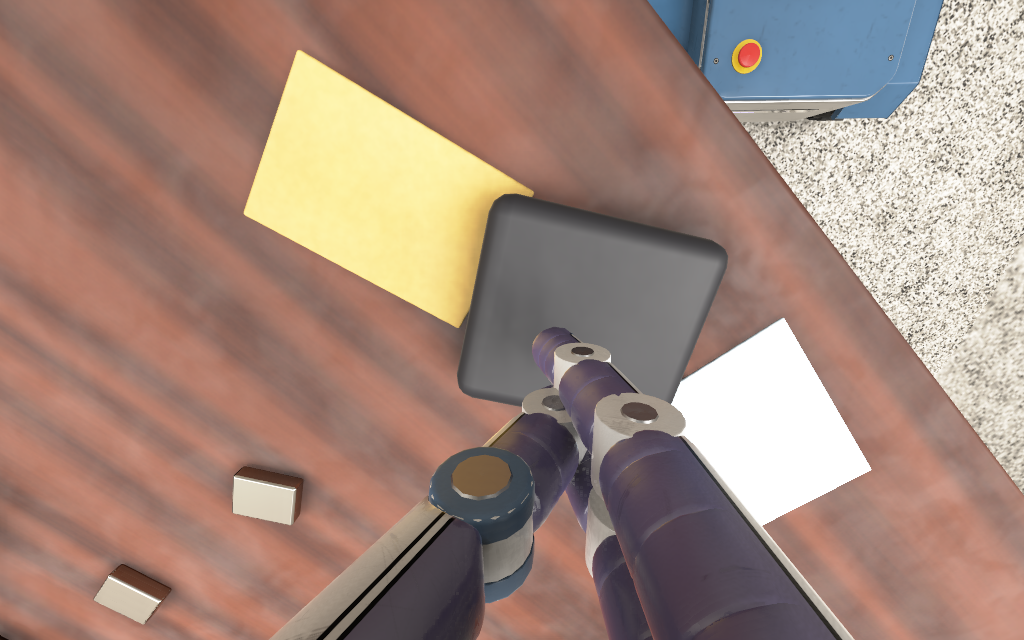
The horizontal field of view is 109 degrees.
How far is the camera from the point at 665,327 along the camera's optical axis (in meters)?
0.167

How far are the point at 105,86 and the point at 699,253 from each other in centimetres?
27.7

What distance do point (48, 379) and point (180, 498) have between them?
3.95 inches

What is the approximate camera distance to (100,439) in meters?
0.224

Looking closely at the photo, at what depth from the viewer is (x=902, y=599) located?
0.829ft

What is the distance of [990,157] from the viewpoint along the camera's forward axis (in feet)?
2.871

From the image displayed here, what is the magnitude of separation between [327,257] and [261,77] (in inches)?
3.25

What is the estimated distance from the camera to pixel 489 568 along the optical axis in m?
0.066

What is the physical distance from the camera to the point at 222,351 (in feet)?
0.673

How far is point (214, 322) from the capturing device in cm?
20.0

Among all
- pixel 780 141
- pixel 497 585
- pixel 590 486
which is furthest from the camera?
pixel 780 141

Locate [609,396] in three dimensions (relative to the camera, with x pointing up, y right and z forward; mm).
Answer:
(-17, 22, 81)

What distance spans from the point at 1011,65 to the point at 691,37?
82.9cm

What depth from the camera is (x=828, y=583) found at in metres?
0.249

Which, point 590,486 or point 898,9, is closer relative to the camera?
point 590,486

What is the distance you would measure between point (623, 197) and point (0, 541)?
0.460m

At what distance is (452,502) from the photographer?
6.6cm

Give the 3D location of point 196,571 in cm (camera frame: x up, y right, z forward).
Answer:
(-17.5, -21.9, 25.5)

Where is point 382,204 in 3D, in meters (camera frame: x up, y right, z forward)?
(0.056, -0.063, 0.178)

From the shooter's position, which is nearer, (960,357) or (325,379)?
(325,379)

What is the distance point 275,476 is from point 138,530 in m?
0.115

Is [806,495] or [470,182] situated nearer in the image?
[470,182]

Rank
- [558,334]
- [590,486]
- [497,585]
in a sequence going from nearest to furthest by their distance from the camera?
[497,585] → [590,486] → [558,334]
